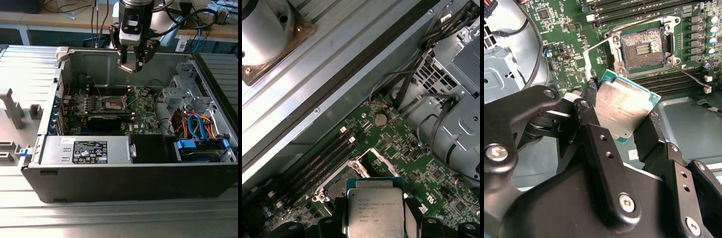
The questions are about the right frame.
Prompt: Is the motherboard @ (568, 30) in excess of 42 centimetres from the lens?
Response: no

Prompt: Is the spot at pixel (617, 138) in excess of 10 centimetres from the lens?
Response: yes

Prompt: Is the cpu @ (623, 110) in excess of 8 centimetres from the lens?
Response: yes

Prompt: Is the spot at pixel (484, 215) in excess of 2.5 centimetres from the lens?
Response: yes

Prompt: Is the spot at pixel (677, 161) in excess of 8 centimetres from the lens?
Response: yes

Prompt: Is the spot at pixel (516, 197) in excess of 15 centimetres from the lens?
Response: no

